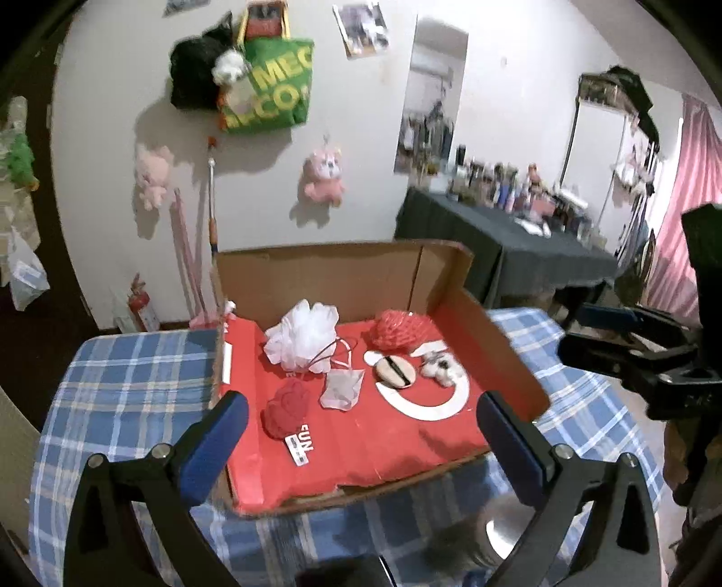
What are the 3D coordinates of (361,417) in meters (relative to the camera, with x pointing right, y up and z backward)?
(0.000, -0.122, -0.309)

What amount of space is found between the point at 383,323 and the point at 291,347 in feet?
0.44

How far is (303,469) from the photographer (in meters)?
0.25

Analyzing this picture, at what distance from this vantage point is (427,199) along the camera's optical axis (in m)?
1.12

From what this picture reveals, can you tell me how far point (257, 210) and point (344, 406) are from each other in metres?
1.08

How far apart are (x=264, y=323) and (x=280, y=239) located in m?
0.96

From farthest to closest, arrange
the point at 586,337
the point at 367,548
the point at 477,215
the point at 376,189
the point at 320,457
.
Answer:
the point at 376,189
the point at 477,215
the point at 320,457
the point at 367,548
the point at 586,337

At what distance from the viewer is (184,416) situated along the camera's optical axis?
27.0 cm

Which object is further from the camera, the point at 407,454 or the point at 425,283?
the point at 425,283

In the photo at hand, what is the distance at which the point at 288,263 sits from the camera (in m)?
0.34

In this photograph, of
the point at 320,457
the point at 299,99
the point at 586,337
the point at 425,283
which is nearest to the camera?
the point at 586,337

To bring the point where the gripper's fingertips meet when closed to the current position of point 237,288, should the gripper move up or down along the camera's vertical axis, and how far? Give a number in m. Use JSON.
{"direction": "up", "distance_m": 0.068}

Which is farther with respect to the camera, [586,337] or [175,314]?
[175,314]

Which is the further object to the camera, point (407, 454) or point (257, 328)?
point (257, 328)

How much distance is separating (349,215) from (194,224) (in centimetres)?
73.5

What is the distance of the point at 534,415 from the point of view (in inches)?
11.02

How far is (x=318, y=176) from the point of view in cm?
102.4

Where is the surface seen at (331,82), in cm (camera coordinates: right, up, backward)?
(-12.3, 95.3, -84.4)

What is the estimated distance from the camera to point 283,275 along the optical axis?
13.76 inches

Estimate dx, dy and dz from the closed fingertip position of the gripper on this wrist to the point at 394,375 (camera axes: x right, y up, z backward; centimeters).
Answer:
(4.3, -4.5, -22.1)

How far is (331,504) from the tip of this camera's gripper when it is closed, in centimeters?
14.5

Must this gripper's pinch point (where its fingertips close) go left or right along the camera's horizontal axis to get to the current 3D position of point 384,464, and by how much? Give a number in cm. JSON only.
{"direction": "right", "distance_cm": 2.5}

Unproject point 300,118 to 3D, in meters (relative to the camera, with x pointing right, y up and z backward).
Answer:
(-0.222, 0.704, -0.805)

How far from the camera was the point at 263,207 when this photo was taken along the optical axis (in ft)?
3.67

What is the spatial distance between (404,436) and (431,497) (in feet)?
0.27

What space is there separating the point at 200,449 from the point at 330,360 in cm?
30.3

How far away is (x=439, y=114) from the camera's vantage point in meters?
1.04
